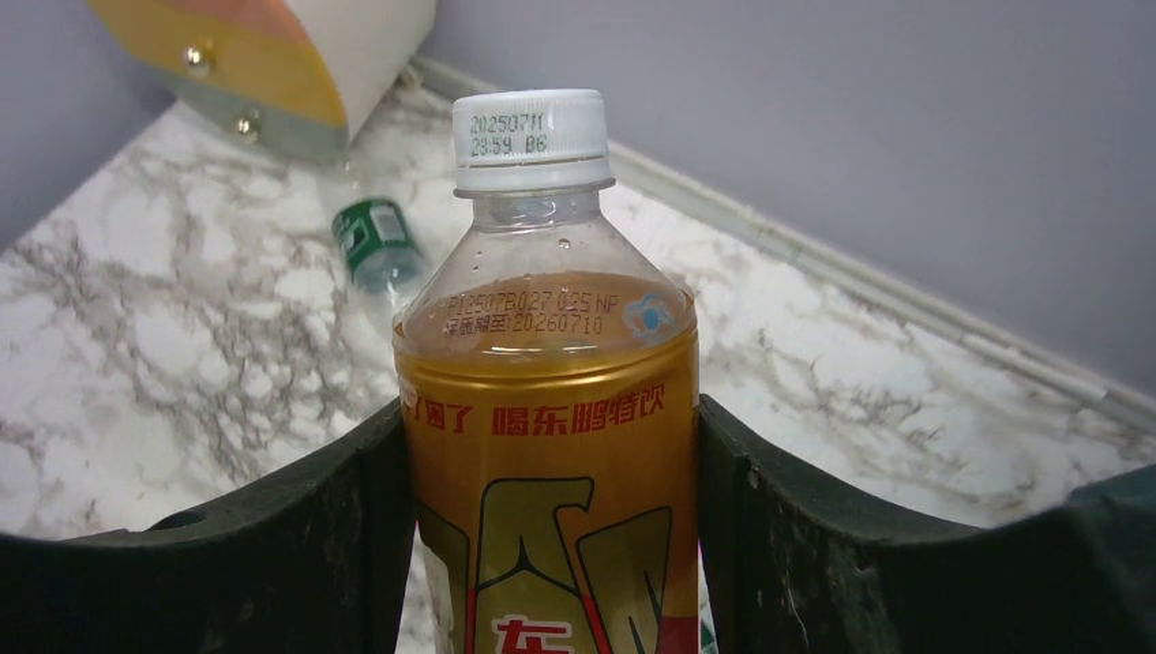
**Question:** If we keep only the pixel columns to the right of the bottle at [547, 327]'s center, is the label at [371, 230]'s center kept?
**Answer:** no

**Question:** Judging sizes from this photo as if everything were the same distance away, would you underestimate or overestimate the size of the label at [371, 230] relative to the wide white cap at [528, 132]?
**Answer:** underestimate

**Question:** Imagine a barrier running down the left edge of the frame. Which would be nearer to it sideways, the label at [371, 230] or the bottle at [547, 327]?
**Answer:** the label

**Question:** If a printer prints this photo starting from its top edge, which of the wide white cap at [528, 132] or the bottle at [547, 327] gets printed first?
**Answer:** the wide white cap

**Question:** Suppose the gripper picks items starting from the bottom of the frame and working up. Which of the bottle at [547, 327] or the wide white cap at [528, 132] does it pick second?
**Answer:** the wide white cap

